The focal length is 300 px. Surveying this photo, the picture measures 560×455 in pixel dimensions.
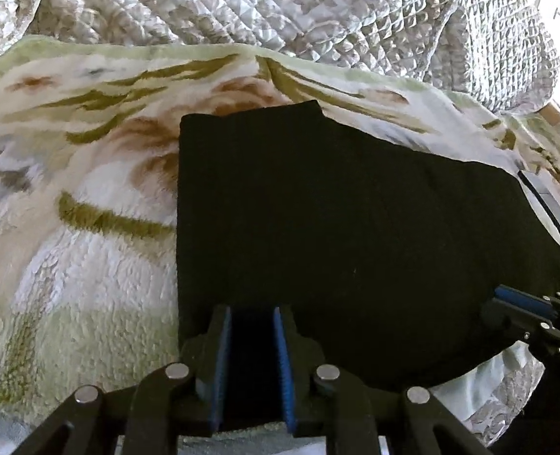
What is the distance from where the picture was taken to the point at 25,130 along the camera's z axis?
17.0cm

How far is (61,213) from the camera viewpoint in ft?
0.46

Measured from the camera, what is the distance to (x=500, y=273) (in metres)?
0.18

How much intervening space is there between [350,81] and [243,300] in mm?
430

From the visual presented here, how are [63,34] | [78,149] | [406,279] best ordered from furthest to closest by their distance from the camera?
1. [63,34]
2. [78,149]
3. [406,279]

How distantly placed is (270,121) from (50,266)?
0.18 metres

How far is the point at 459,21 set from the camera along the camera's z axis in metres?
0.45

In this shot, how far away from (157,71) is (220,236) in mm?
269

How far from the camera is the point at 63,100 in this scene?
21.4 cm

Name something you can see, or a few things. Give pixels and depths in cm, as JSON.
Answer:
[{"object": "fleece floral blanket", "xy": [11, 213], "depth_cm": 12.0}]

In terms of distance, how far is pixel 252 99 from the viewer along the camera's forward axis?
0.26 m

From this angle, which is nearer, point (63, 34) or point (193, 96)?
point (193, 96)

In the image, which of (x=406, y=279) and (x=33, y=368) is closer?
(x=33, y=368)

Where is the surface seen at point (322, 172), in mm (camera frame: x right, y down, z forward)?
(28, -36, 195)

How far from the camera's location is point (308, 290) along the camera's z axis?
0.14m

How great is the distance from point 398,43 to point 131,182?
0.60 metres

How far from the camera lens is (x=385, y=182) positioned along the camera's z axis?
8.33 inches

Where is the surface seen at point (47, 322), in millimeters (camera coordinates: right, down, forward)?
(-101, 42, 97)
